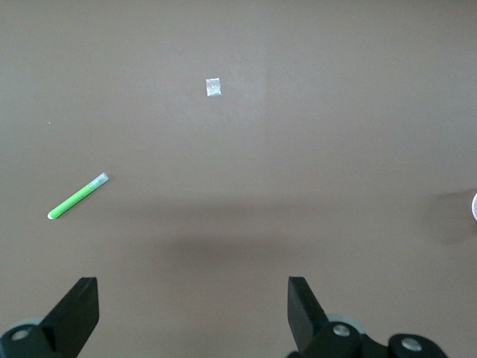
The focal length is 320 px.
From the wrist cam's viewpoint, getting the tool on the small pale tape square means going up.
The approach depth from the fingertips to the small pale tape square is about 415 millimeters.
